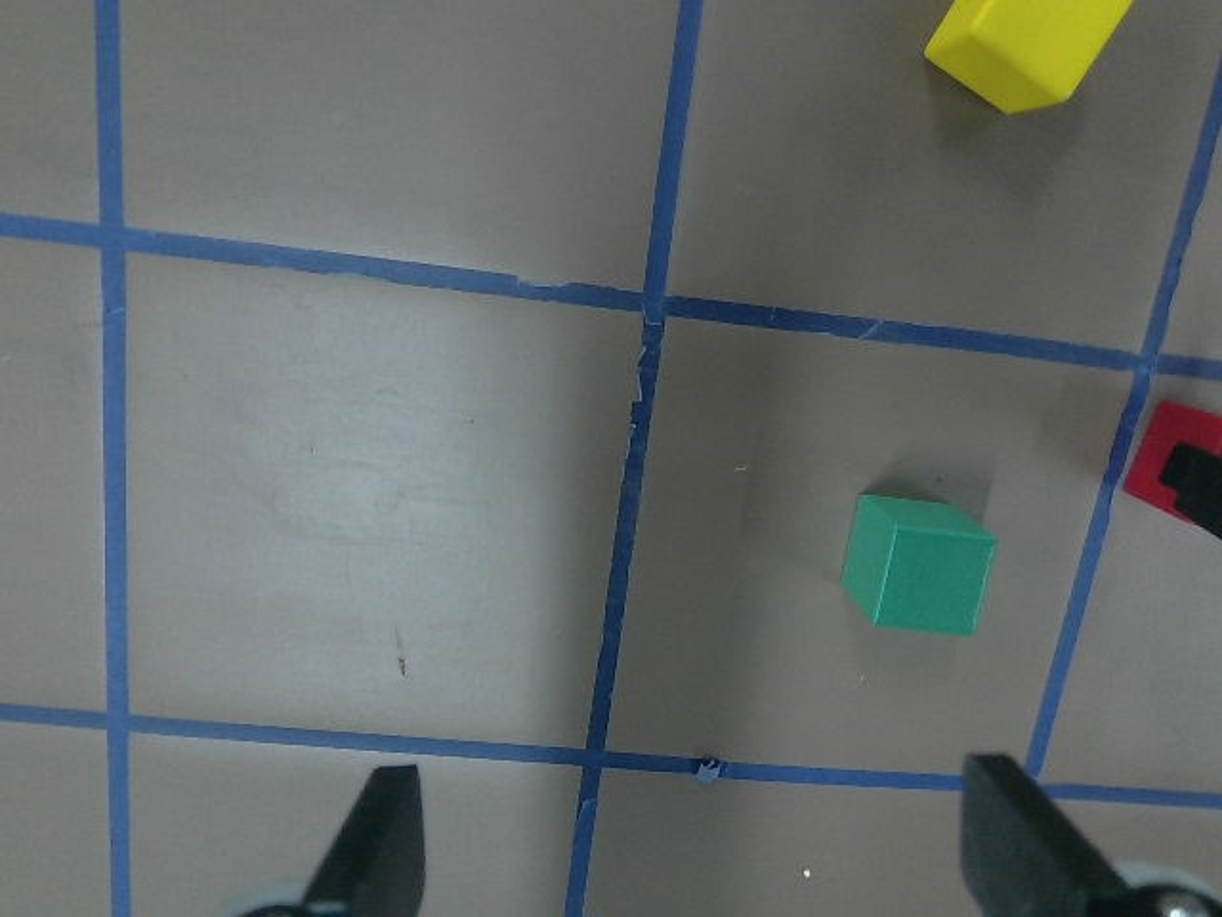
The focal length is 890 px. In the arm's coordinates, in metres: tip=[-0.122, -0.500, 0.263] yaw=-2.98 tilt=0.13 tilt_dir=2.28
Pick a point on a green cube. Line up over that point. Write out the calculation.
Green cube: at (919, 562)
Spot straight below the gripper: (608, 458)
Error right in the image ≈ 0.136 m
Error up in the image ≈ -0.042 m
Image right, in the arm's axes = (cos(yaw), sin(yaw)) = (cos(-2.98), sin(-2.98)) = (-0.987, -0.161)
Image up, in the arm's axes = (-sin(yaw), cos(yaw)) = (0.161, -0.987)
Move = error right · image right + error up · image up = 0.136 · (-0.987, -0.161) + (-0.042) · (0.161, -0.987) = (-0.141, 0.020) m
New position = tip + move = (-0.122, -0.500) + (-0.141, 0.020) = (-0.263, -0.480) m
Length of the move = √((-0.141)² + 0.020²) = 0.142 m
Already lined up (within 0.02 m)? 0.142 ≥ 0.02, so no
